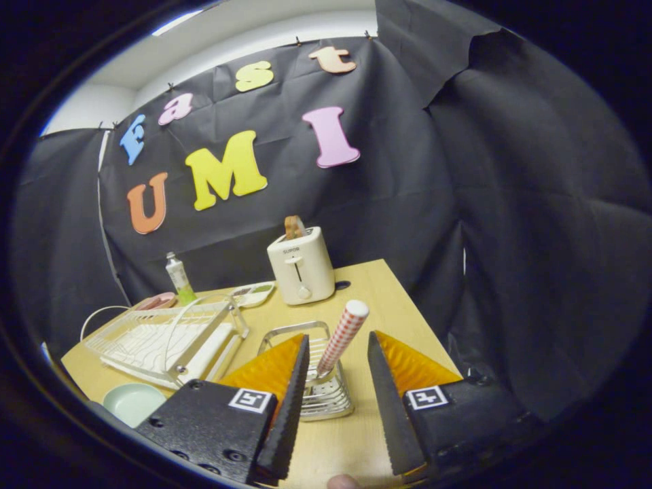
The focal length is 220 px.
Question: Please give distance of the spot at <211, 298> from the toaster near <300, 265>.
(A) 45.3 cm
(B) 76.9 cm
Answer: (A) 45.3 cm

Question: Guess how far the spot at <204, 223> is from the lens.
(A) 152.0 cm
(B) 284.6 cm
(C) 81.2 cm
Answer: (C) 81.2 cm

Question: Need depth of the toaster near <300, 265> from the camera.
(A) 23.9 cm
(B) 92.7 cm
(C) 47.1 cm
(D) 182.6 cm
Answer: (C) 47.1 cm

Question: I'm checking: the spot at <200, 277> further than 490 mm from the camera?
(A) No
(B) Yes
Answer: (B) Yes

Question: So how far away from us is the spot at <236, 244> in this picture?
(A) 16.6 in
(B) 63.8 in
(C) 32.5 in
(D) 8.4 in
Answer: (C) 32.5 in

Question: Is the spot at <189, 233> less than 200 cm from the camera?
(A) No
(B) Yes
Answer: (B) Yes

